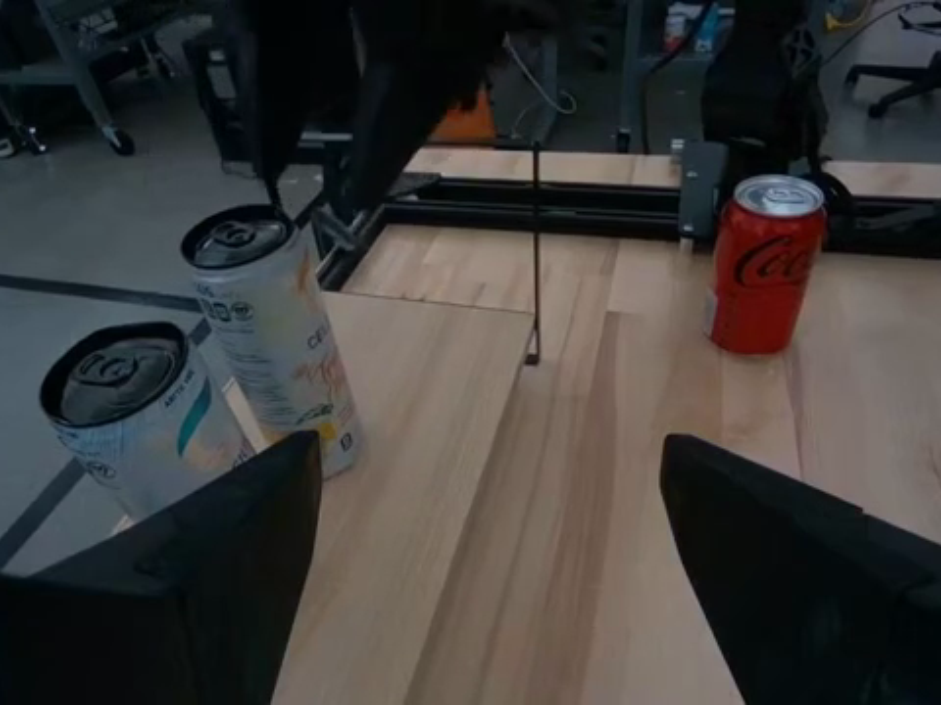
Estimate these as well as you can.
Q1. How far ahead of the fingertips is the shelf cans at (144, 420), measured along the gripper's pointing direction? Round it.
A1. ~10 cm

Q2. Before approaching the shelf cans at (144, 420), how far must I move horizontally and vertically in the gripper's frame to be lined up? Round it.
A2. 12 cm left, 4 cm down

